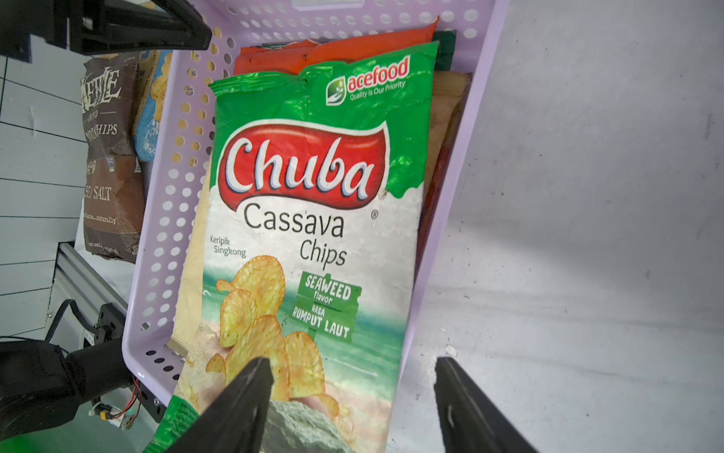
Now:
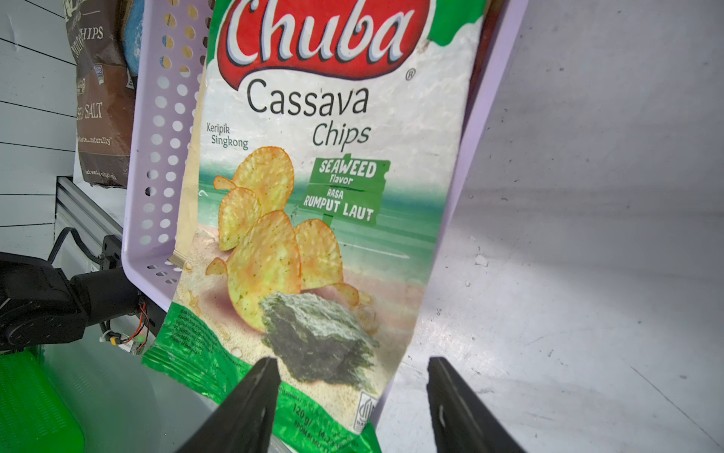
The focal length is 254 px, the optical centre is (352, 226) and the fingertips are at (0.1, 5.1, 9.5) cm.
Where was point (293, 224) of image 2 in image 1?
[283, 333]
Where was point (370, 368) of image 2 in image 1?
out of view
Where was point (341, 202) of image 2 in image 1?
[323, 319]
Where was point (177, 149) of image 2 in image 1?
[179, 241]
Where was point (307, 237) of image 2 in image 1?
[295, 348]
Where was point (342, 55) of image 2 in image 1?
[321, 186]
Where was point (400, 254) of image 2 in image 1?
[371, 371]
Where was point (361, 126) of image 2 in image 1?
[338, 249]
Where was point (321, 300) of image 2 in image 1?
[307, 409]
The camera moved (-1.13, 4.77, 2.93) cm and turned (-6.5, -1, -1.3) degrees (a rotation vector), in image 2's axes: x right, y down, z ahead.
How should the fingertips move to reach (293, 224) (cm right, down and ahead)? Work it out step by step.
Same point in image 1: (283, 333)
Lens distortion: small, but non-square pixels can throw off triangulation
Depth: about 15.2 cm
Right of the camera = (x - centre x) * depth / focal length = (293 - 352) * 15.2 / 254 = -3.5 cm
Down from the camera = (y - centre y) * depth / focal length = (224 - 226) * 15.2 / 254 = -0.1 cm
From the fingertips = (right, down, depth) - fingertips = (-3.5, -0.1, 15.2) - (0.1, 5.1, 9.5) = (-3.6, -5.2, 5.7) cm
Would the fingertips close on that exact spot? no
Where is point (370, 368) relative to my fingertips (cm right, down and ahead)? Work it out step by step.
Same point in image 1: out of view, so can't triangulate
Depth: about 12.7 cm
Right of the camera: about 0.9 cm
Down from the camera: about 6.6 cm
From the fingertips = (right, down, depth) - fingertips = (0.9, 6.6, 12.7) - (0.1, 5.1, 9.5) = (0.8, 1.5, 3.2) cm
Would the fingertips close on that exact spot? no
